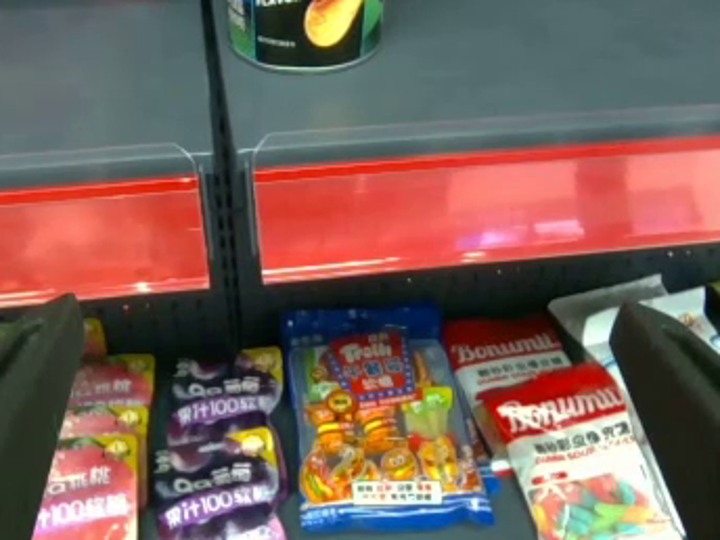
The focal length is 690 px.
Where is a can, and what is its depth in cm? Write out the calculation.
Pixel: (304, 7)
Endpoints: (229, 18), (381, 18)
Size in pixels = 381 − 229 = 152 px
Real size ≈ 6.1 cm
Distance = focal length × real size ÷ size in pixels = 690 × 6.1 ÷ 152 = 27.7 cm
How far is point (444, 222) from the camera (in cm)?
23.9
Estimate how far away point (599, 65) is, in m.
0.268
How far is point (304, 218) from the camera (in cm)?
23.4
